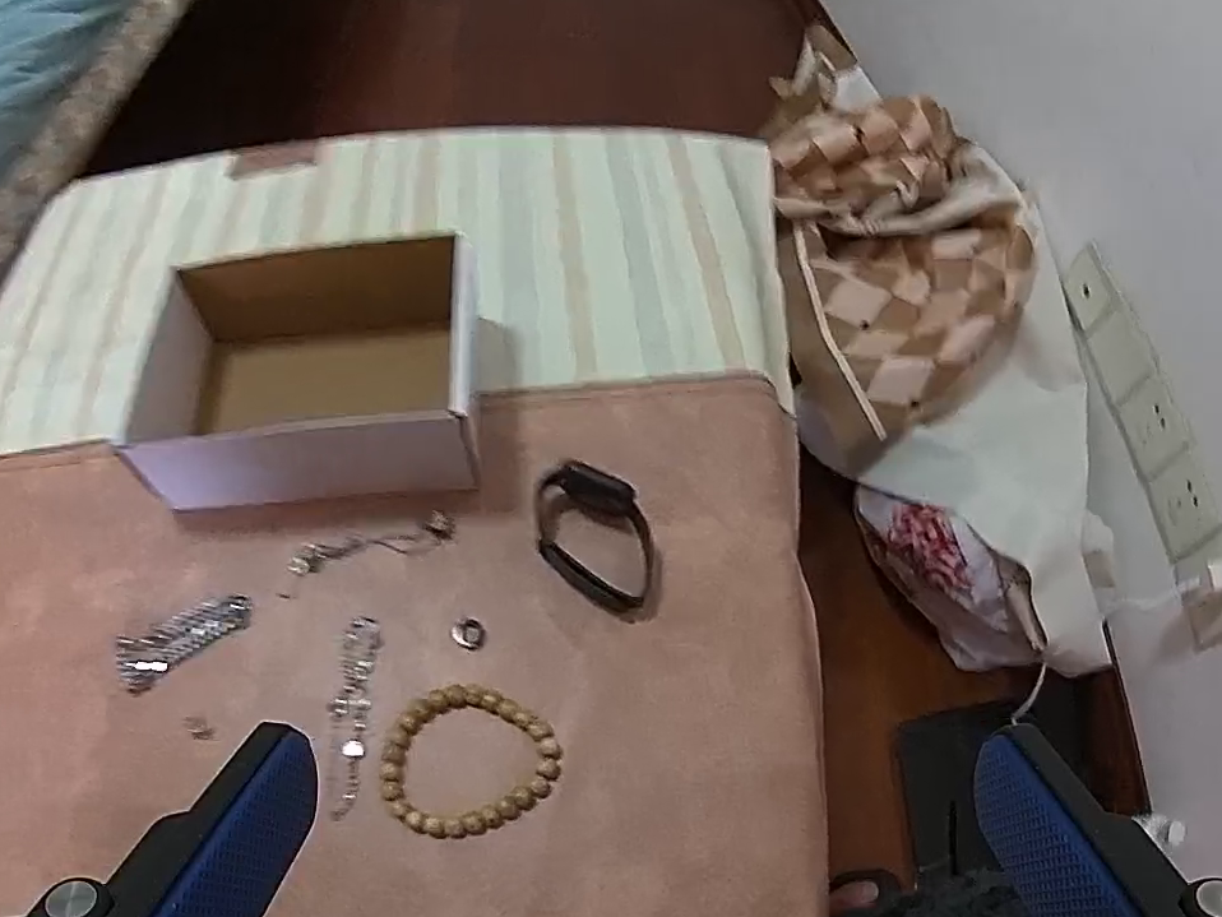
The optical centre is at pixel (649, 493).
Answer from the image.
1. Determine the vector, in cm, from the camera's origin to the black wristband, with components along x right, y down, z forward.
(-3.4, -1.0, 38.5)
